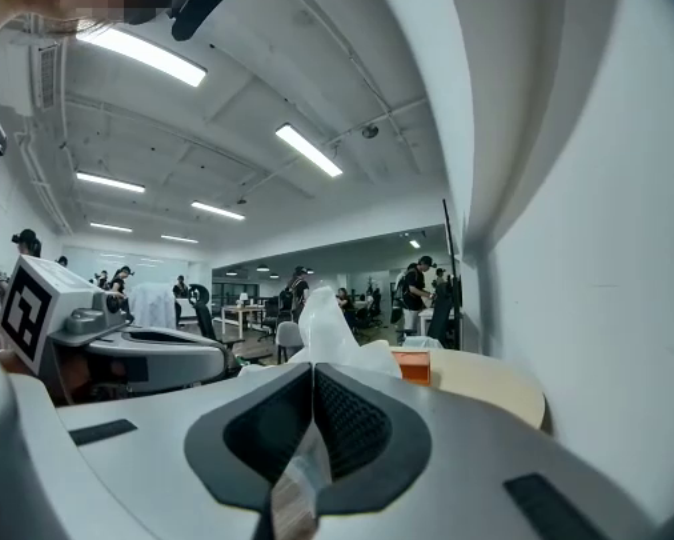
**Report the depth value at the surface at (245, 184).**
Close to 416.0 centimeters.

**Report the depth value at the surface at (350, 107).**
Close to 206.9 centimeters.

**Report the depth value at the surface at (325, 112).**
Close to 212.5 centimeters.

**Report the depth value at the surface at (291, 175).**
Close to 372.3 centimeters.

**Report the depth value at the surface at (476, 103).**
Close to 34.6 centimeters.

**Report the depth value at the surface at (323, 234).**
Close to 450.1 centimeters.

